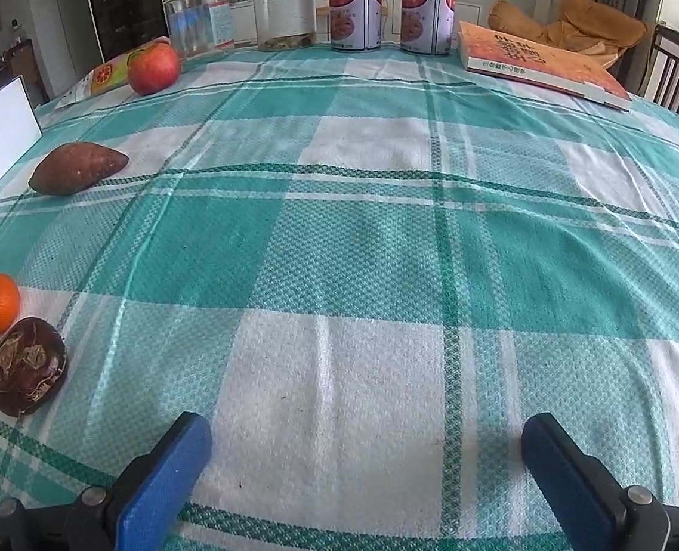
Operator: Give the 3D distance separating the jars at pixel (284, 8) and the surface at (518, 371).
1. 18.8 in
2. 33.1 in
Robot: 1
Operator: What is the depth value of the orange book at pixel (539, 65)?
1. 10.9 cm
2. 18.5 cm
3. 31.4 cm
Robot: 3
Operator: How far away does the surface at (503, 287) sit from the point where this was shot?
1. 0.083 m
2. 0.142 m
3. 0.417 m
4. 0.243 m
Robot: 2
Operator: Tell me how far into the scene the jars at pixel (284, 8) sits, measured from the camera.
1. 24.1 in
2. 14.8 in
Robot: 2
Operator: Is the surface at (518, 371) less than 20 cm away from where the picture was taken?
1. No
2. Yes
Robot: 2
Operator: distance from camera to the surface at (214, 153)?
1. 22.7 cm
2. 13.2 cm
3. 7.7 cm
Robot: 1
